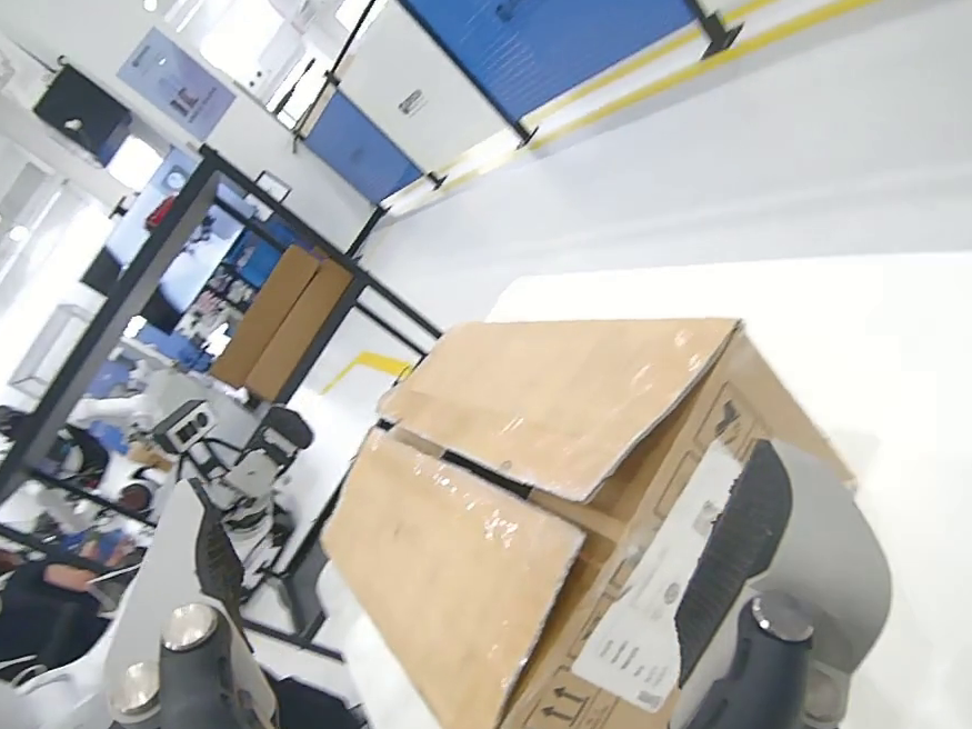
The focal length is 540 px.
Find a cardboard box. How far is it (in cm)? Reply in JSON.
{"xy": [517, 430], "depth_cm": 32.9}
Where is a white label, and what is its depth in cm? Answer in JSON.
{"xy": [630, 655], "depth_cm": 27.1}
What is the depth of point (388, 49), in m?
3.064
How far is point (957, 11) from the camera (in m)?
1.247
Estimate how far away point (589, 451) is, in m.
0.278
